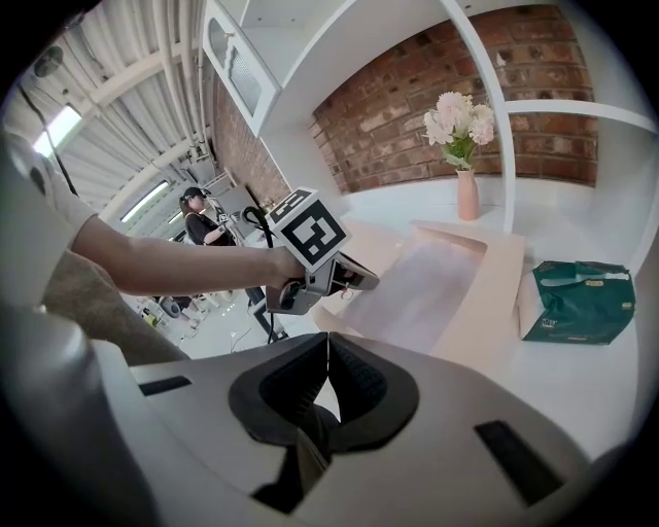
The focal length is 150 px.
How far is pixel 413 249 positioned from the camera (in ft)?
1.124

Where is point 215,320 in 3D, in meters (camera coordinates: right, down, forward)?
(-2.161, 1.160, 2.448)

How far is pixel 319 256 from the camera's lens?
172mm

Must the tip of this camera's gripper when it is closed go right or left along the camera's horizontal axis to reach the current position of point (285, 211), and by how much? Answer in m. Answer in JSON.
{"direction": "left", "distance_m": 0.042}

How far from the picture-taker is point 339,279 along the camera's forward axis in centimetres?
21.7

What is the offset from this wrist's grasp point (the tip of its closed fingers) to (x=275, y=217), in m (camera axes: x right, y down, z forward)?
(-0.056, -0.101, 0.065)

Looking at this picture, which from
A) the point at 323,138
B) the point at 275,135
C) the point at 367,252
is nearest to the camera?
the point at 367,252

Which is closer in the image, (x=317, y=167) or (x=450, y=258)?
(x=450, y=258)

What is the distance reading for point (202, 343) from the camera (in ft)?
6.863

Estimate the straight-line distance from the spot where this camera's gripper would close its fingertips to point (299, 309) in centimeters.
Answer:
11.9

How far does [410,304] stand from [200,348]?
3301 mm

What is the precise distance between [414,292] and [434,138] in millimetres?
300

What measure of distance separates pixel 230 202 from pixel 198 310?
258.6 cm

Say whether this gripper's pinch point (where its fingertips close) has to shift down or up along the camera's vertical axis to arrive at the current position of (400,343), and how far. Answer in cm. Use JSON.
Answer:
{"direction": "down", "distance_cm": 7.3}

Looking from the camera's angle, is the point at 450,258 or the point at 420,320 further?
the point at 450,258

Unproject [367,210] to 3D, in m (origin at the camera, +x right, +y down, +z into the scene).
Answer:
(0.166, -0.220, 0.673)

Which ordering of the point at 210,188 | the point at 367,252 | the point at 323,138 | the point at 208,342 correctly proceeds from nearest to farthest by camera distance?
1. the point at 367,252
2. the point at 323,138
3. the point at 208,342
4. the point at 210,188

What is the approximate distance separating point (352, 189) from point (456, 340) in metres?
0.829

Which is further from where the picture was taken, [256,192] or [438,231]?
[256,192]

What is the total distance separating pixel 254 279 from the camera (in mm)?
196

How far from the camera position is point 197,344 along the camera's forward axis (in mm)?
2126

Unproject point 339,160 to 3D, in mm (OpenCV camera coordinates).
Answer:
(48, -515, 727)

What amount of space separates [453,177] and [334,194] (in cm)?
54.1

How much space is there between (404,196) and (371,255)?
1.021ft

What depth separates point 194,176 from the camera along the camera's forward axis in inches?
106.93

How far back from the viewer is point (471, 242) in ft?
0.734

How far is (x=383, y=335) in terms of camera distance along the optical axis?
22.8 cm
